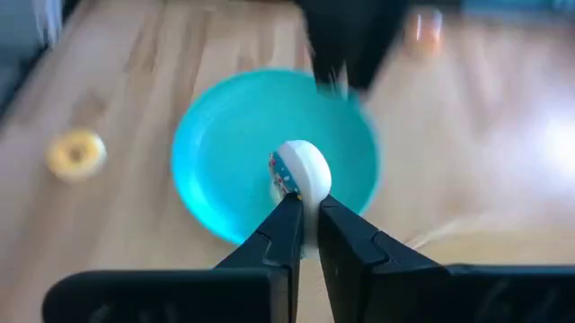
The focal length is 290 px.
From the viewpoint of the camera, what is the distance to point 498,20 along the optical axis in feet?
1.366

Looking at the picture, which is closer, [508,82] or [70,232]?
[70,232]

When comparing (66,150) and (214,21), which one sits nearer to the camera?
(66,150)

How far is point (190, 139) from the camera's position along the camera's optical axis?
0.944 feet

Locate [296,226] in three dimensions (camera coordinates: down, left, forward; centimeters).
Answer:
(1.7, -0.3, 7.8)

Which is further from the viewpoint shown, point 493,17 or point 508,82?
point 493,17

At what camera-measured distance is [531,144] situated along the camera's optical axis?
320 millimetres

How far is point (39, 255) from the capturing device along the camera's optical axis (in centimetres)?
24.7

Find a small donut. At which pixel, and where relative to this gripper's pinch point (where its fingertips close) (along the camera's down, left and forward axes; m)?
(301, 170), offset (-0.015, 0.005, -0.007)

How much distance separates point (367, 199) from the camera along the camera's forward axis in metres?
0.253

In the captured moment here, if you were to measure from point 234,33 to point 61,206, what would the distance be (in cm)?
27.6

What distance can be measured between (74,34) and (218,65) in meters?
0.194

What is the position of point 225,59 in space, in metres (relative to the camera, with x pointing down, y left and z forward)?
(-0.126, 0.074, 0.361)

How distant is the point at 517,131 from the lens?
1.074 ft

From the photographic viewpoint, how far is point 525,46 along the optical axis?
394 mm

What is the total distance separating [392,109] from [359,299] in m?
0.303

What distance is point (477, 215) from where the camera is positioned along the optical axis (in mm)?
277

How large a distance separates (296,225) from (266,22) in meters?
0.378
